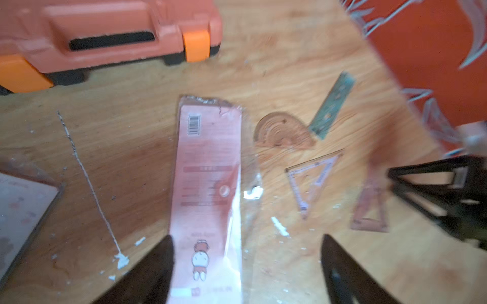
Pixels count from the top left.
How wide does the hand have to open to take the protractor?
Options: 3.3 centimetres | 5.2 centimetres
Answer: 5.2 centimetres
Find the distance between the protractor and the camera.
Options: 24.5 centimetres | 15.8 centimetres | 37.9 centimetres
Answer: 24.5 centimetres
